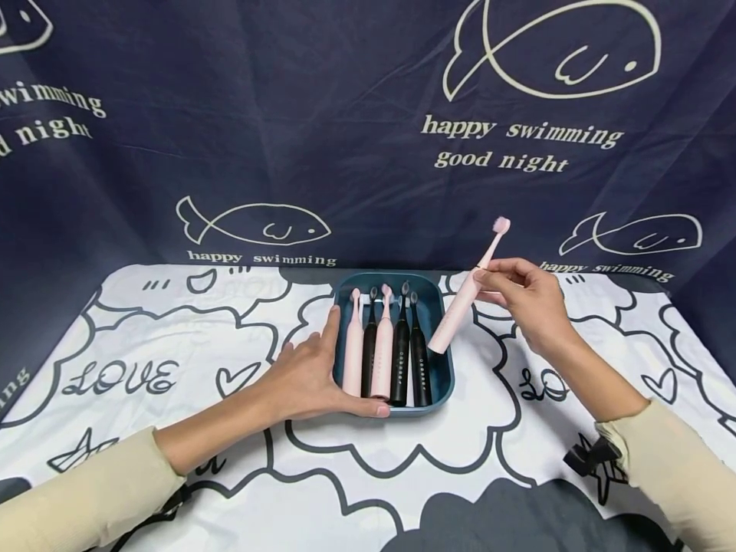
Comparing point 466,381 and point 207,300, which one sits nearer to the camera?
point 466,381

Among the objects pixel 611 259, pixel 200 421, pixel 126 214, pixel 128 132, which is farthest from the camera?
pixel 611 259

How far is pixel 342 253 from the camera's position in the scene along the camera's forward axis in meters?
0.643

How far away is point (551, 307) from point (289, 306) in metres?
0.400

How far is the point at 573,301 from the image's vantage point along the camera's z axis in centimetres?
62.2

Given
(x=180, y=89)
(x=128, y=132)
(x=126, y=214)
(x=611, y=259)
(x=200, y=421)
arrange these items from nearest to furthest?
(x=200, y=421) < (x=180, y=89) < (x=128, y=132) < (x=126, y=214) < (x=611, y=259)

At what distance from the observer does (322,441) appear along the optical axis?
45.5cm

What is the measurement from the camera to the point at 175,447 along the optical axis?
0.345 metres

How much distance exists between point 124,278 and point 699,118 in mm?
891

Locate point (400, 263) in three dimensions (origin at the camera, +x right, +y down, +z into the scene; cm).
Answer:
(6.1, -2.6, 66.3)

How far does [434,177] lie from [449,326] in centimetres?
23.3

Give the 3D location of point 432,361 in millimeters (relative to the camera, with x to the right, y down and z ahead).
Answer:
(94, 137, 519)

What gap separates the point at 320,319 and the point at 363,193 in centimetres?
23.3

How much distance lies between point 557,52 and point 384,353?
1.444ft

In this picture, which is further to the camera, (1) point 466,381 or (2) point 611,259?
(2) point 611,259

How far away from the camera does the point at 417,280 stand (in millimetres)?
585

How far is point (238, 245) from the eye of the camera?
0.633m

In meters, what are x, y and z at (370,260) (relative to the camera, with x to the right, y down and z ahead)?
(0.005, -0.031, 0.655)

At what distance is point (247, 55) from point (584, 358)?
1.601 ft

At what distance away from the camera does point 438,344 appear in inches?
18.56

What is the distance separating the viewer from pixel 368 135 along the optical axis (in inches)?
17.81

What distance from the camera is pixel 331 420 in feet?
1.572

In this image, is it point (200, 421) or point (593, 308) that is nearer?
point (200, 421)
